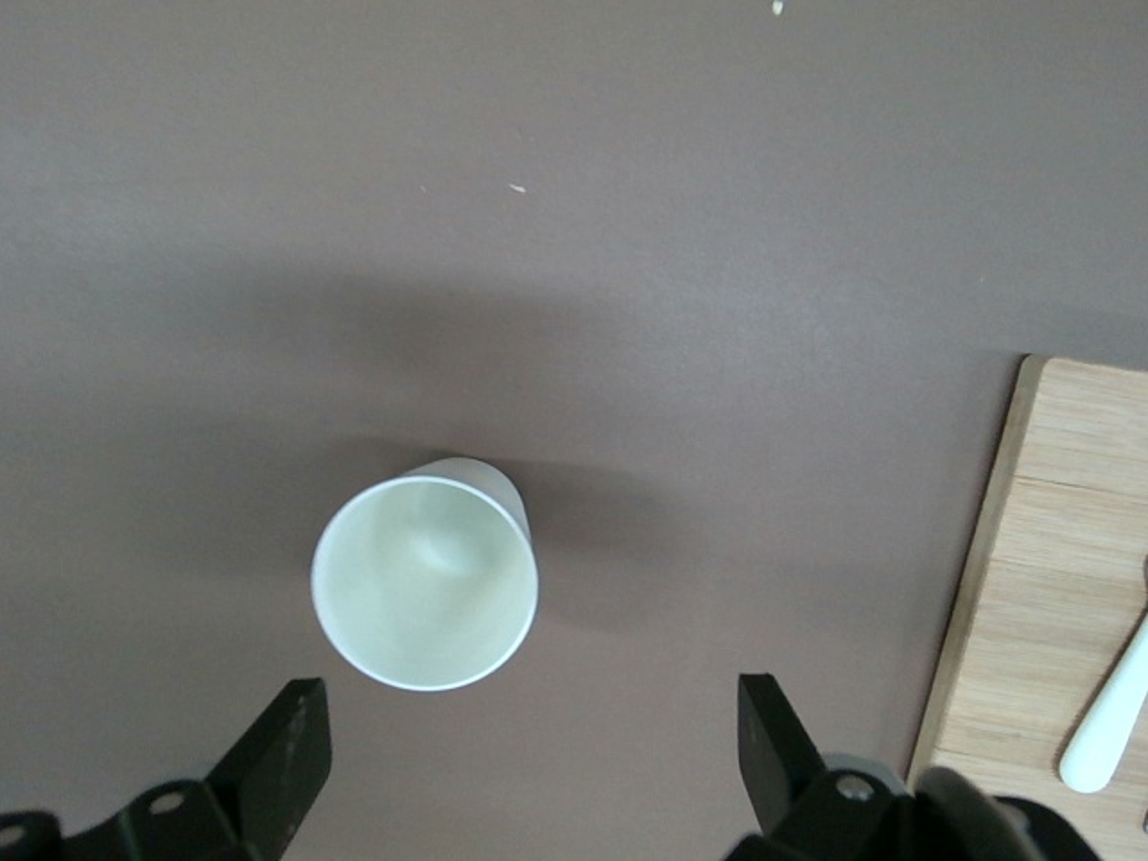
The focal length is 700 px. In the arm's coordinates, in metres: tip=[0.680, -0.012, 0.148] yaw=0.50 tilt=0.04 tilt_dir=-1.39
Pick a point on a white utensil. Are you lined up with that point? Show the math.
White utensil: at (1113, 720)
Where the gripper would land: (555, 516)
Error right in the picture ≈ 0.247 m
Error up in the picture ≈ -0.093 m
Picture right, in the arm's axes = (cos(yaw), sin(yaw)) = (cos(0.50), sin(0.50)) = (0.878, 0.479)
Picture up, in the arm's axes = (-sin(yaw), cos(yaw)) = (-0.479, 0.878)
Move = error right × picture right + error up × picture up = 0.247 × (0.878, 0.479) + (-0.093) × (-0.479, 0.878) = (0.261, 0.037) m
Goal = tip + move = (0.680, -0.012) + (0.261, 0.037) = (0.941, 0.025) m
Length of the move = √(0.261² + 0.037²) = 0.264 m
Lined up (within 0.02 m)? 0.264 ≥ 0.02, so no
